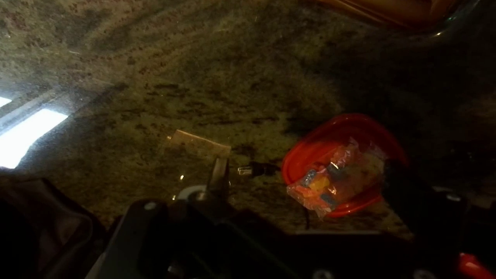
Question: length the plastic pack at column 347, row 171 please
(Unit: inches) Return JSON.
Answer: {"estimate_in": 5.4}

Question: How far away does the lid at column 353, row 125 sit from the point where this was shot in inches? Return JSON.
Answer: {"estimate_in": 14.4}

